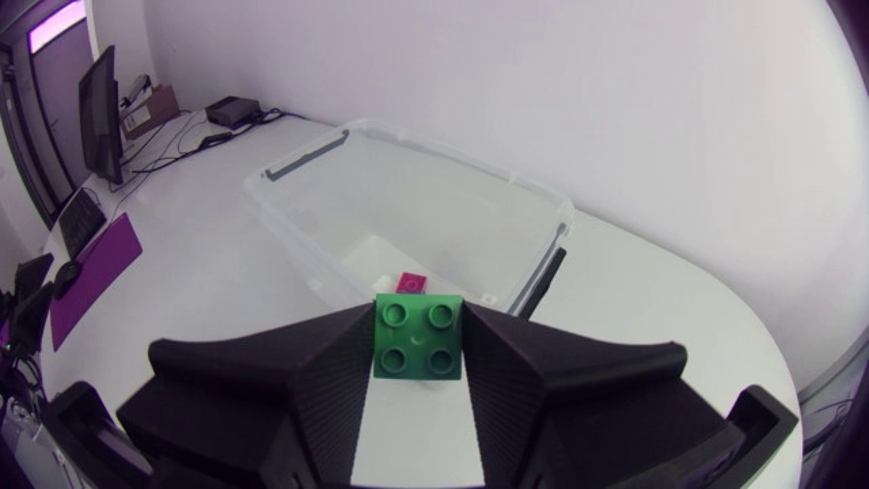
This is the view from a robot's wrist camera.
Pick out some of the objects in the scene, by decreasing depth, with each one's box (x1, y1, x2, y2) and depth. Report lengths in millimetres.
small black box: [205, 96, 261, 130], 777 mm
clear plastic bin: [244, 120, 573, 314], 433 mm
red toy brick: [395, 273, 426, 293], 376 mm

